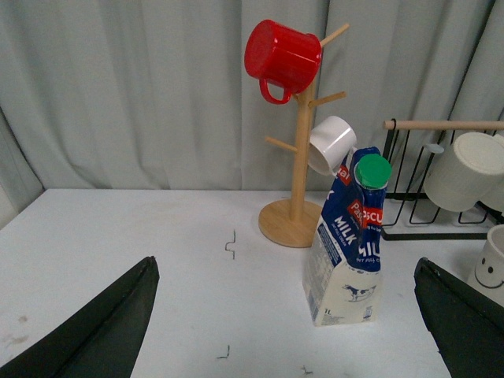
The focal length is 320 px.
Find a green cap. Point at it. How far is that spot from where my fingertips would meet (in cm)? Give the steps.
Where the fingertips would meet: pixel (279, 260), depth ≈ 10.2 cm
Green cap: pixel (373, 171), depth ≈ 28.0 cm
Ahead = object depth - fingertip depth = 28.0 - 10.2 = 17.8 cm
Right of the fingertips ≈ 10.0 cm
Down from the fingertips ≈ -4.2 cm
Distance = √(ahead² + right² + down²) = √(17.8² + 10.0² + (-4.2)²) = 20.8 cm
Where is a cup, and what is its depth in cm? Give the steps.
Pixel: (282, 55)
Edge pixels: (267, 100), (291, 29)
Size in the image = √((291 - 267)² + (100 - 29)²) = 75 px
Physical size ≈ 8.3 cm
Distance = focal length · physical size / size in the image = 320 · 8.3 / 75 = 35.4 cm
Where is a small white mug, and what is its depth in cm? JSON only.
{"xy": [485, 279], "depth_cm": 38.1}
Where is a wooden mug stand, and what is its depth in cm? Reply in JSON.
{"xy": [287, 220], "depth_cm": 53.1}
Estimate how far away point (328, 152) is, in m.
0.462
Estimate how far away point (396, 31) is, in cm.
45.6
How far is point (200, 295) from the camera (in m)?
0.413
